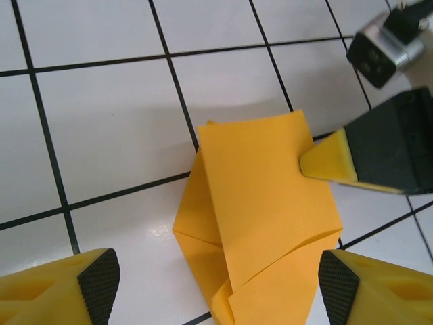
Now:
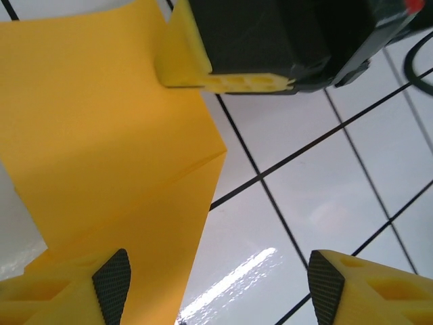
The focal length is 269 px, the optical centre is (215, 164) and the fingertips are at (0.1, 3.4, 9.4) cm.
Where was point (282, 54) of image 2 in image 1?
[408, 181]
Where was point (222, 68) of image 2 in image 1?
[365, 181]
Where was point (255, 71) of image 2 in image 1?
[386, 186]
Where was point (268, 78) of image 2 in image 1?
[390, 188]
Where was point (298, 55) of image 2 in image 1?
[418, 184]
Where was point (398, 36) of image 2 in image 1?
out of view
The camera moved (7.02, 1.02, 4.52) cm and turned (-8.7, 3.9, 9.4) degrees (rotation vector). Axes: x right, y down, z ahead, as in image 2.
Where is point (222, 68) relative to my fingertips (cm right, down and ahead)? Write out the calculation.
In image 1: (365, 181)
Lens distortion: small
Corrected for the turn = (365, 181) rotated by (8.7, -3.9, -9.4) degrees = (340, 118)
Shift in x = 340 - 222 = 118 px
Pixels from centre = 340 - 215 = 125 px
Depth = (focal length * move right - pixels from centre * move ahead) / shift = (269 * 7.02 - 125 * 4.52) / 118 = (1888.38 - 565) / 118 = 1323.38 / 118 = 11.2 cm
Right of the camera = (x - centre x) * depth / focal length = (222 - 215) * 11.2 / 269 = 0.3 cm
Down from the camera = (y - centre y) * depth / focal length = (68 - 164) * 11.2 / 269 = -4.0 cm
Offset = (right, down, depth) - fingertips = (0.3, -4.0, 11.2) - (0.1, 3.4, 9.4) = (0.2, -7.4, 1.8) cm
Between the fingers? no
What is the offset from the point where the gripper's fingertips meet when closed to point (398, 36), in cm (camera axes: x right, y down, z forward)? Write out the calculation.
In image 1: out of view, so can't triangulate
Estimated depth ~ 10.1 cm
Right of the camera ~ 7.0 cm
Down from the camera ~ -4.9 cm
Offset = (right, down, depth) - fingertips = (7.0, -4.9, 10.1) - (0.1, 3.4, 9.4) = (6.9, -8.3, 0.7) cm
Between the fingers? no
